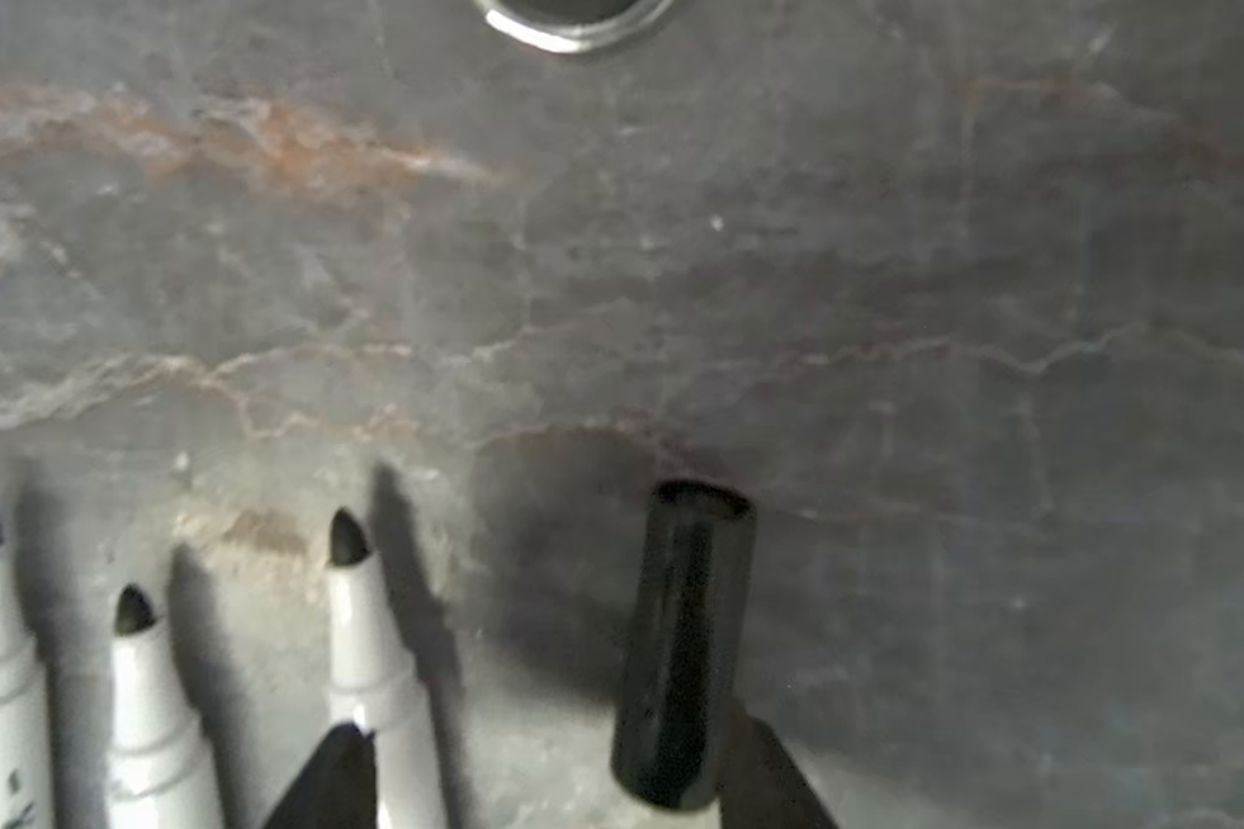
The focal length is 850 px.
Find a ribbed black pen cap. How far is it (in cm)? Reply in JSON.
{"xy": [698, 541], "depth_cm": 10.1}
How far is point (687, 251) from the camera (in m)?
0.10
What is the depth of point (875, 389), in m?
0.10
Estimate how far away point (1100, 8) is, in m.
0.09
